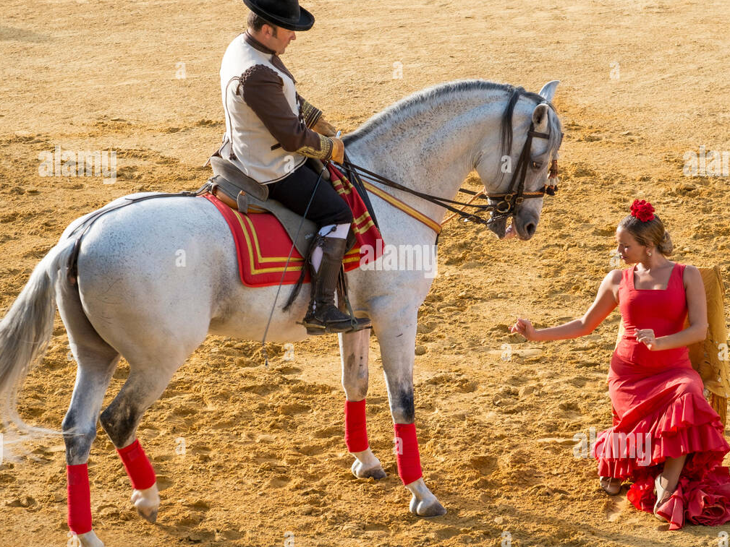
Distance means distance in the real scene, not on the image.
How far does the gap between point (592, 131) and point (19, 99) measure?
9575mm

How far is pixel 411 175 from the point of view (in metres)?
13.3

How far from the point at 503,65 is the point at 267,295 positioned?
2144cm

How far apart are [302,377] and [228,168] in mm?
5486

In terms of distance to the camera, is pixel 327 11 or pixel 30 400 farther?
pixel 327 11

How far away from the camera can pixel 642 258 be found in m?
13.0

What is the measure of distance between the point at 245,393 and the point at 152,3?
24.3 meters

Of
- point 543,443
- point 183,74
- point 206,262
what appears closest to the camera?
point 206,262

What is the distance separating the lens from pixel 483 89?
13267mm

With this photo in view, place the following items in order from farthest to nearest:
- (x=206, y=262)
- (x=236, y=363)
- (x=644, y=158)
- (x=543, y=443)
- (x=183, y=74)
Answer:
(x=183, y=74)
(x=644, y=158)
(x=236, y=363)
(x=543, y=443)
(x=206, y=262)

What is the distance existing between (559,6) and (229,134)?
85.2ft

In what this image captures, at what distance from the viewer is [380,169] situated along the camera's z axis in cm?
1327

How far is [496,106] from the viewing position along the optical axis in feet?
43.4

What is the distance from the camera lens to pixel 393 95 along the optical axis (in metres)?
31.4

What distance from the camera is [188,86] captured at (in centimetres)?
3280

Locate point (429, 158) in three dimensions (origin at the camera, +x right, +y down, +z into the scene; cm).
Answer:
(43, -77, 1332)

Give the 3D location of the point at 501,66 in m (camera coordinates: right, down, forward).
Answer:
(2.26, -3.44, 33.03)

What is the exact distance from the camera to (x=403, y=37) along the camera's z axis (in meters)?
35.7

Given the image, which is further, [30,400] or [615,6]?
[615,6]

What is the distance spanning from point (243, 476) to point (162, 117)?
16.6 metres

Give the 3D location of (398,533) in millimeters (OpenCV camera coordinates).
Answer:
(218, 1710, 13013)

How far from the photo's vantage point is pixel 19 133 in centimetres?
2919

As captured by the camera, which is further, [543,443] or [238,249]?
[543,443]
